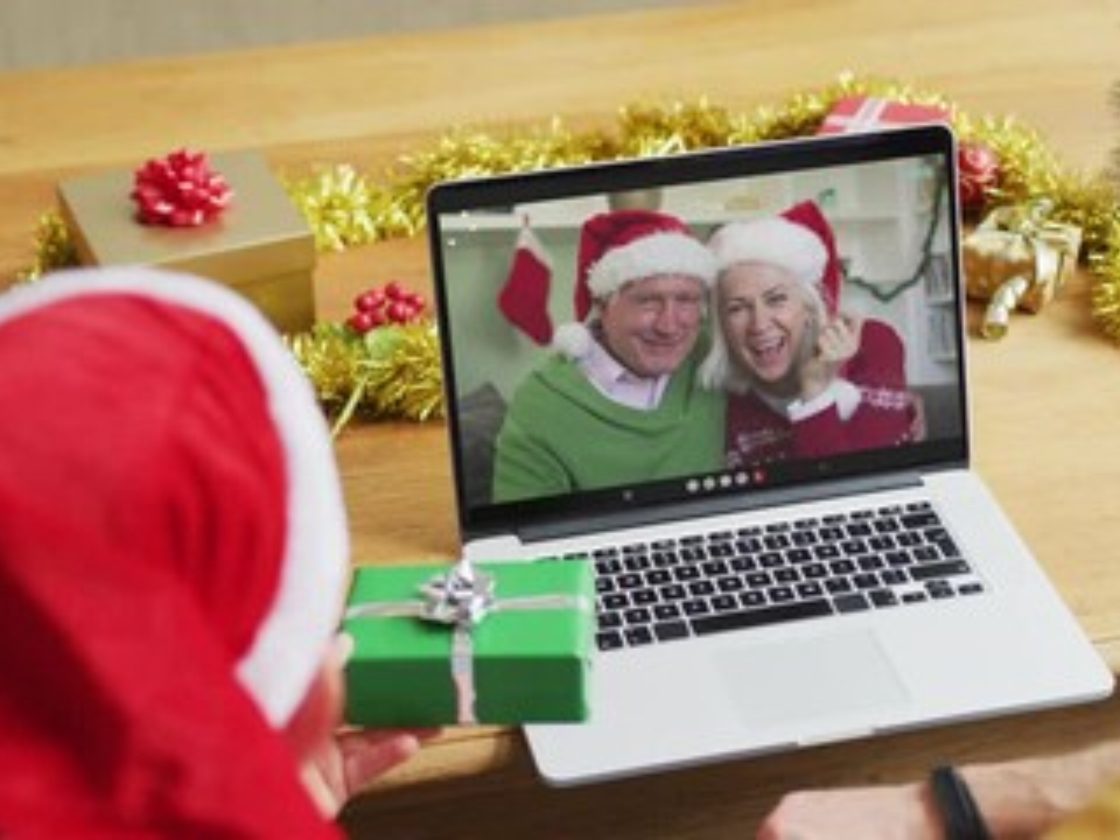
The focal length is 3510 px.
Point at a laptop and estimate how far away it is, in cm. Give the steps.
Pixel: (785, 533)
Edge pixels: (568, 169), (904, 729)
Apparent size = sqrt((904 - 568)^2 + (729 - 169)^2) = 653 px
Physical size ≈ 42.3 cm
Depth = focal length * physical size / apparent size = 3510 * 42.3 / 653 = 227.4 cm
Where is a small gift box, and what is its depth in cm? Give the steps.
Pixel: (211, 246)
Edge pixels: (61, 204), (313, 260)
Apparent size = sqrt((313 - 61)^2 + (260 - 204)^2) = 258 px
Physical size ≈ 18.1 cm
Depth = focal length * physical size / apparent size = 3510 * 18.1 / 258 = 246.2 cm
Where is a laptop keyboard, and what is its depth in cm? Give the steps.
Pixel: (775, 575)
Edge pixels: (600, 596), (957, 551)
Apparent size = sqrt((957 - 600)^2 + (596 - 551)^2) = 360 px
Physical size ≈ 23.3 cm
Depth = focal length * physical size / apparent size = 3510 * 23.3 / 360 = 227.2 cm
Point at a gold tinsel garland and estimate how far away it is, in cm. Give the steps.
Pixel: (642, 127)
Edge pixels: (22, 274), (1114, 180)
Apparent size = sqrt((1114 - 22)^2 + (274 - 180)^2) = 1096 px
Physical size ≈ 81.6 cm
Depth = focal length * physical size / apparent size = 3510 * 81.6 / 1096 = 261.3 cm
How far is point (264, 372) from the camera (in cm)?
171.4
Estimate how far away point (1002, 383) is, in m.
2.461
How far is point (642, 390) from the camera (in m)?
2.310
